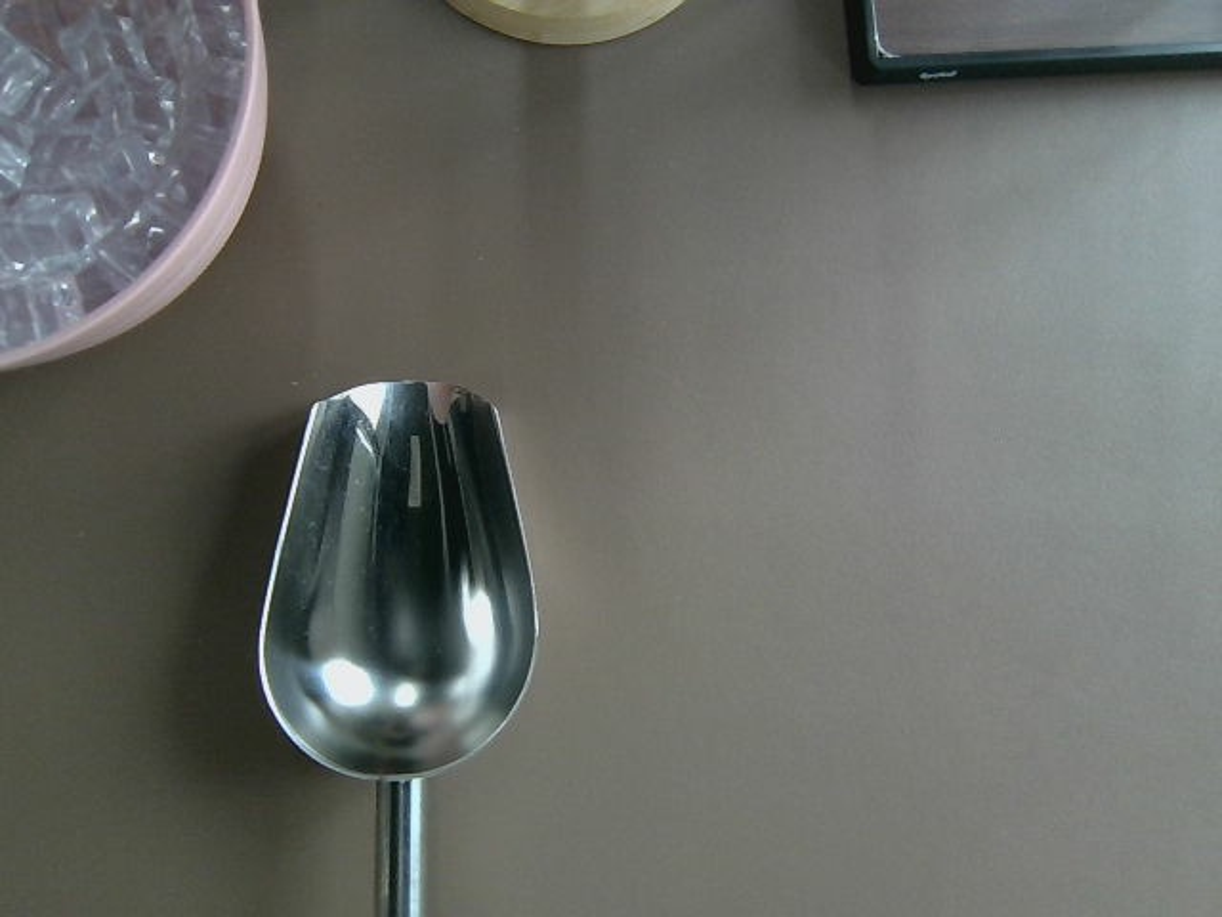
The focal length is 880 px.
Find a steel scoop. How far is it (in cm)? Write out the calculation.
Position in the image: (400, 595)
Edges: (259, 619), (531, 674)
Size in pixels = √((531 − 259)² + (674 − 619)²) = 278 px
Real size ≈ 10.0 cm
Depth = focal length × real size / size in pixels = 880 × 10.0 / 278 = 31.7 cm
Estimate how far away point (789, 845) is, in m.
0.37
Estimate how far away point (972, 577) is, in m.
0.38
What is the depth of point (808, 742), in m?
0.37
